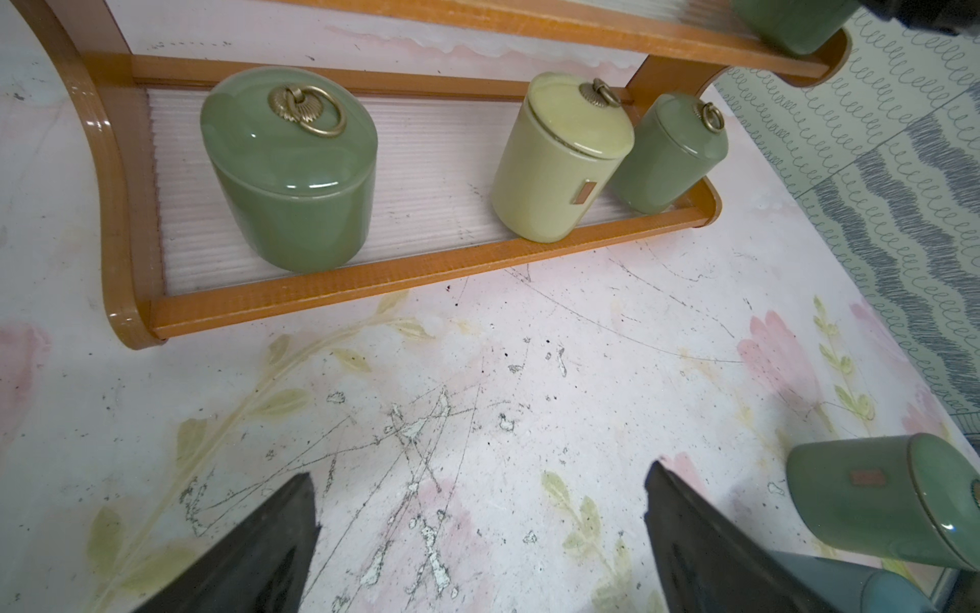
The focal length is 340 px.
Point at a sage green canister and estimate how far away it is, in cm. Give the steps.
Location: (287, 131)
Edges: (225, 195), (376, 133)
Size in pixels = sqrt((376 - 225)^2 + (195 - 133)^2) = 163 px
Actual size ≈ 7.4 cm
Distance from the camera = focal length * actual size / size in pixels = 340 * 7.4 / 163 = 15.4 cm
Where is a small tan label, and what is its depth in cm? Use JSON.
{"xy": [869, 477], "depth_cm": 25.6}
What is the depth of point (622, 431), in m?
0.266
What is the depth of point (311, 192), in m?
0.154
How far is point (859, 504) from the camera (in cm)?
25.8
